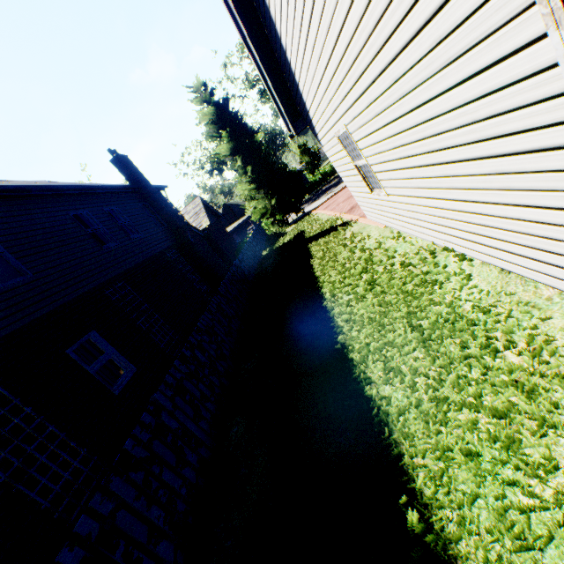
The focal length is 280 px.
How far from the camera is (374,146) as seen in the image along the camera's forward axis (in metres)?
4.55

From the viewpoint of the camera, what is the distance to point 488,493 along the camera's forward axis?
1.89m

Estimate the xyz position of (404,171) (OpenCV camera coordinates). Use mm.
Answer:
(1807, -1638, 4176)

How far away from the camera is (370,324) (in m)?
4.07

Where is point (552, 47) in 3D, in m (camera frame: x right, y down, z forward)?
(1.44, -1.25, 1.50)

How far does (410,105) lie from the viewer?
2984mm

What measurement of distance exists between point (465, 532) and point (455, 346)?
5.44ft

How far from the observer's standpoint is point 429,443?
2291 millimetres

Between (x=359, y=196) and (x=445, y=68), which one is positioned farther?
(x=359, y=196)

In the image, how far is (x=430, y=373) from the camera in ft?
9.53

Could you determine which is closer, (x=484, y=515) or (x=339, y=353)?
(x=484, y=515)

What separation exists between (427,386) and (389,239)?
4.31 meters

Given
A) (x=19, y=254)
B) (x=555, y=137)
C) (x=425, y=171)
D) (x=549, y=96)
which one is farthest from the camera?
(x=19, y=254)

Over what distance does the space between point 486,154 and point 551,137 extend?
0.64 meters

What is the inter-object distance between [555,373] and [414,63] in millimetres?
2829

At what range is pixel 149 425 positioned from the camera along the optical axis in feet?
12.0

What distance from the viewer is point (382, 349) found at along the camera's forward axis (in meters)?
3.59

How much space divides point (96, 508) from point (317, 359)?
285 cm

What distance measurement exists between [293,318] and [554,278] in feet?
13.3

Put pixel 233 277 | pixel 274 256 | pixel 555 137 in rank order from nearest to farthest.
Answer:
pixel 555 137
pixel 233 277
pixel 274 256

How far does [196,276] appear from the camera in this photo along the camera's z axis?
1474 centimetres

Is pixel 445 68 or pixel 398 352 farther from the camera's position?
pixel 398 352

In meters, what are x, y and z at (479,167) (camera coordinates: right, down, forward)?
(1.86, -1.07, 2.64)
